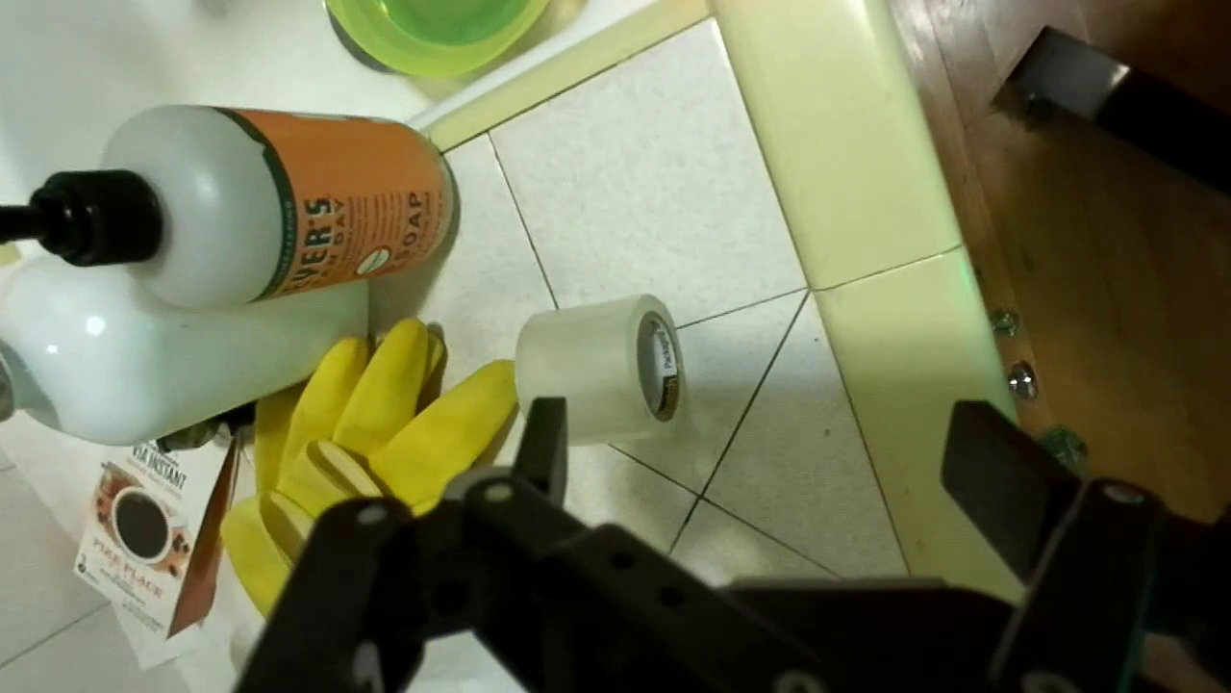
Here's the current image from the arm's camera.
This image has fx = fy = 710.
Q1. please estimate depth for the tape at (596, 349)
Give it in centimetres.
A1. 26.0 cm

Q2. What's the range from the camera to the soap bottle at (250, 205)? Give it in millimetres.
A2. 220 mm

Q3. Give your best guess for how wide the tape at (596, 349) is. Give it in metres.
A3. 0.070 m

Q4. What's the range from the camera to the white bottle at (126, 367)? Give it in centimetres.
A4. 24.2 cm

